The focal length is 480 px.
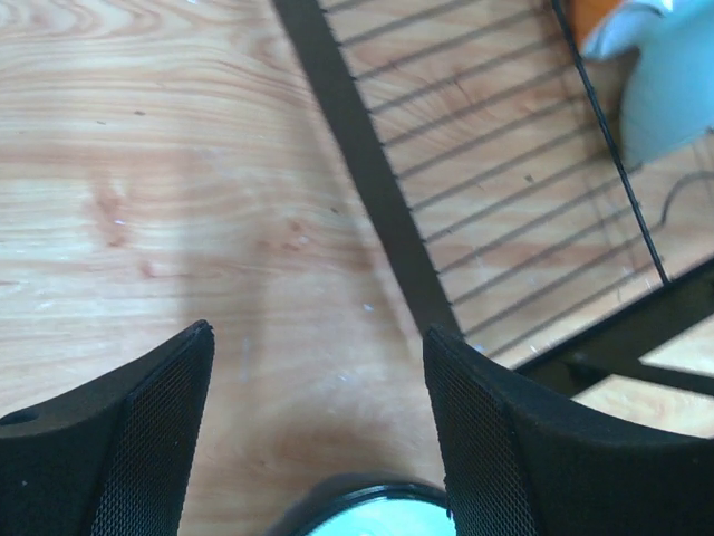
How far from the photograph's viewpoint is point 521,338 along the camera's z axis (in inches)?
11.48

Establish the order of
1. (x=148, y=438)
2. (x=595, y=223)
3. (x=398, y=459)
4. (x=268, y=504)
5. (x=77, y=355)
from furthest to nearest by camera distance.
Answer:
(x=595, y=223), (x=398, y=459), (x=268, y=504), (x=77, y=355), (x=148, y=438)

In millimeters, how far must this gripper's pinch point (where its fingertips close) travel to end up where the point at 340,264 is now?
113

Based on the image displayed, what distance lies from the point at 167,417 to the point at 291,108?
0.191m

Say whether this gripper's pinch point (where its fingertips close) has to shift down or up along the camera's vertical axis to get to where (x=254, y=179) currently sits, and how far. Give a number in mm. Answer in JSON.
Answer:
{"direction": "up", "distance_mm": 66}

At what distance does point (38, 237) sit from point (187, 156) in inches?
3.16

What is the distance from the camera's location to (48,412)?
76 mm

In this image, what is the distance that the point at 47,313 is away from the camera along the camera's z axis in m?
0.215

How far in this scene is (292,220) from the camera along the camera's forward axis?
9.94 inches

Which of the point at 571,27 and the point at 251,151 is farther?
the point at 571,27

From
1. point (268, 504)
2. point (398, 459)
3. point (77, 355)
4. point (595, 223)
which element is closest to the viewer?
point (77, 355)

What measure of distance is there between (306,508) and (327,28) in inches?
9.33

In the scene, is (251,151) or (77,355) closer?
(77,355)

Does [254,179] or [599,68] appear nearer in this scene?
[254,179]

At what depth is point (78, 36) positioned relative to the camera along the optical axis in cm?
22.3

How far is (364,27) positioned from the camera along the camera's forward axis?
0.268 metres

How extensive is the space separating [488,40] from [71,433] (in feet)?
0.986

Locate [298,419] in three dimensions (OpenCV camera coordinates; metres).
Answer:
(-0.031, 0.079, 0.250)

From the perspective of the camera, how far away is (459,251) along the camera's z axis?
28.1cm

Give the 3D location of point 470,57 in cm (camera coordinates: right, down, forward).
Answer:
(6.6, -12.3, 28.8)

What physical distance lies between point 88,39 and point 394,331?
215mm

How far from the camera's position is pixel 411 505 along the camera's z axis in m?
0.196

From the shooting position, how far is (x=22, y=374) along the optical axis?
0.693ft

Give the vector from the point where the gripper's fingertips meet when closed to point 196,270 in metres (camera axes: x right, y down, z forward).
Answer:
(-0.068, -0.019, 0.088)

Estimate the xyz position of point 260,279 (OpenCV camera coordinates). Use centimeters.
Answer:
(-5.0, 0.6, 24.6)

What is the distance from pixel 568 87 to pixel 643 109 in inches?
2.14

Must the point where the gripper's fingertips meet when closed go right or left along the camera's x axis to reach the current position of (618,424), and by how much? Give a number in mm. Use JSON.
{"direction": "right", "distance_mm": 54}
